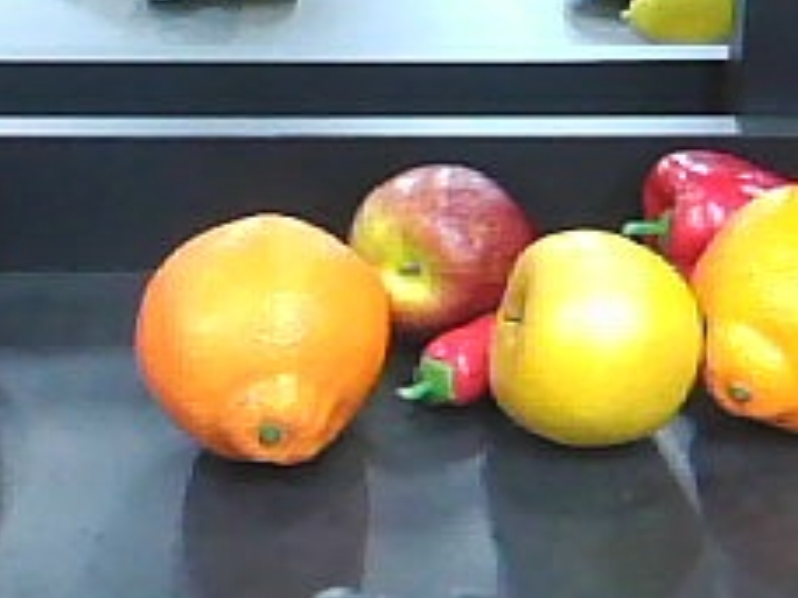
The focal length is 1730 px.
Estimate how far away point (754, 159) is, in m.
0.808
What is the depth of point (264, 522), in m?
0.634
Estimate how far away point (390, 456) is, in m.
0.677
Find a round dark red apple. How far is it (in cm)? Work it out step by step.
Position in the image: (439, 232)
Opposite edges: (406, 172), (483, 309)
Size in the image = √((483 - 406)² + (309 - 172)²) = 157 px
Physical size ≈ 6.8 cm
Depth = focal length × physical size / size in the image = 1730 × 6.8 / 157 = 74.9 cm
